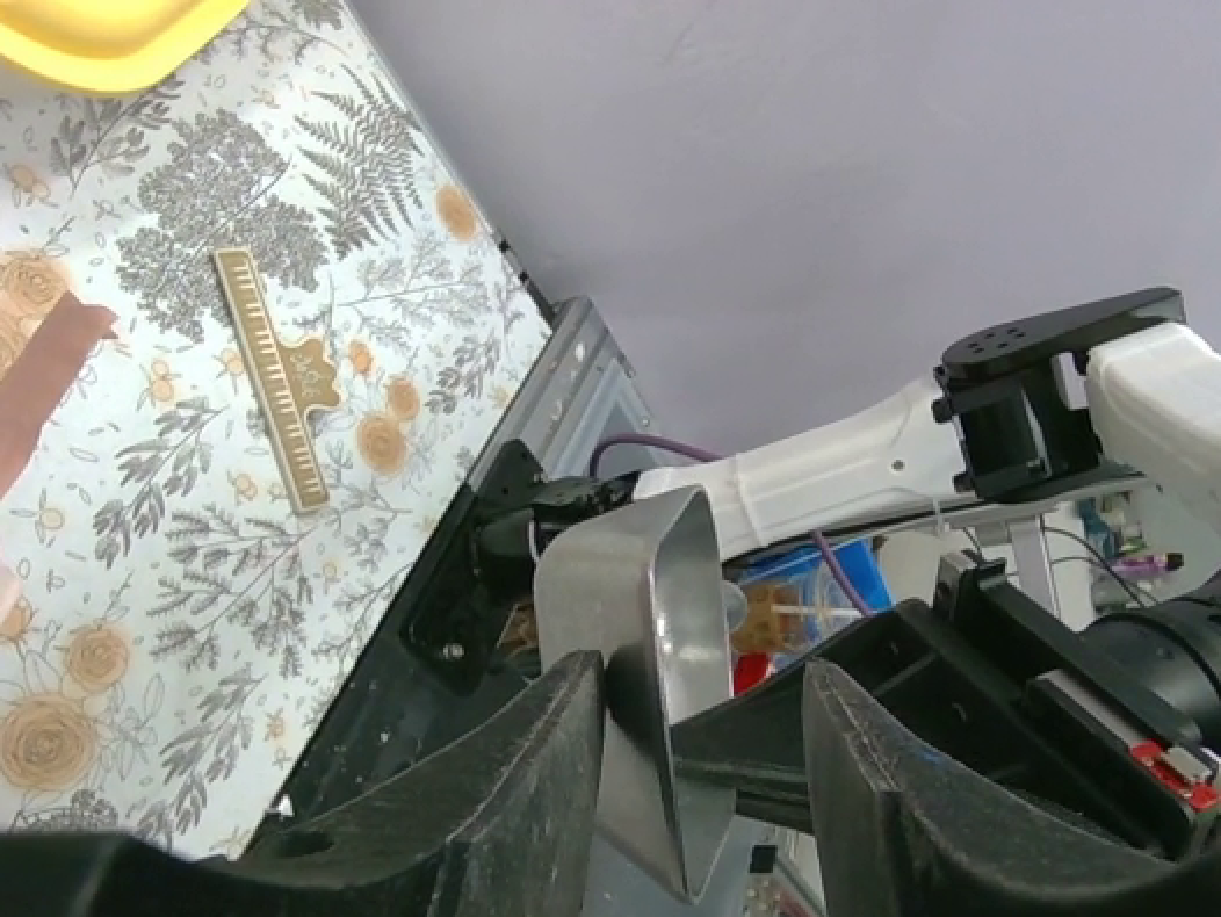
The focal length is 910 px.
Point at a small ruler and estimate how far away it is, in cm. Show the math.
Position in the image: (293, 381)
Endpoints: (254, 383), (329, 358)
Apparent size = sqrt((329 - 254)^2 + (383 - 358)^2) = 79 px
Real size ≈ 4.4 cm
Distance = focal length * real size / apparent size = 910 * 4.4 / 79 = 50.7 cm
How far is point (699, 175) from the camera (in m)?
0.71
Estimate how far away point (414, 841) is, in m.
0.07
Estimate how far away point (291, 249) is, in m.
0.54
